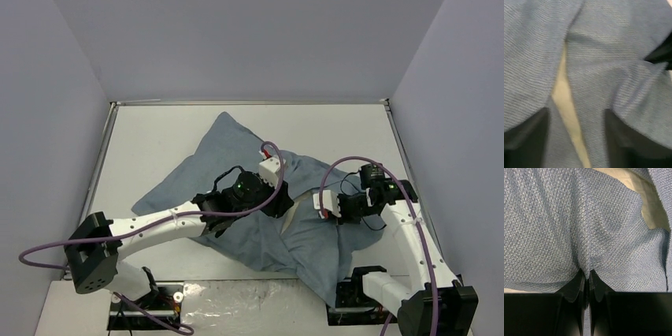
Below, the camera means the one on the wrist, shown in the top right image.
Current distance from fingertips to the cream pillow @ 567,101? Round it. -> approx 9 cm
